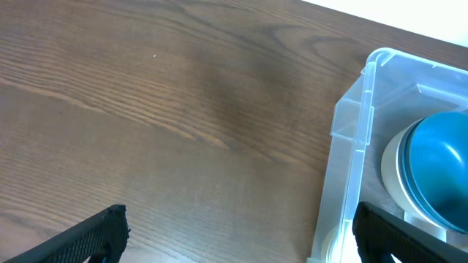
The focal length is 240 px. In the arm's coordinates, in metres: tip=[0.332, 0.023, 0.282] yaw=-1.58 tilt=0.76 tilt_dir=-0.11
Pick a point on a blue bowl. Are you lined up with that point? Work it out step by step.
Blue bowl: pixel (434, 157)
Spot straight below the gripper: (216, 207)
Offset right in the picture ~ 0.347 m
Offset up in the picture ~ 0.081 m
Picture right, in the arm's axes = (cos(yaw), sin(yaw)) = (cos(-1.58), sin(-1.58)) = (-0.009, -1.000)
Picture up, in the arm's axes = (-sin(yaw), cos(yaw)) = (1.000, -0.009)
Move = offset right * picture right + offset up * picture up = 0.347 * (-0.009, -1.000) + 0.081 * (1.000, -0.009) = (0.078, -0.348) m
Target = tip + move = (0.332, 0.023) + (0.078, -0.348) = (0.410, -0.325) m
Length of the move = sqrt(0.078**2 + (-0.348)**2) = 0.357 m
Lined up (within 0.02 m)? 0.357 >= 0.02, so no
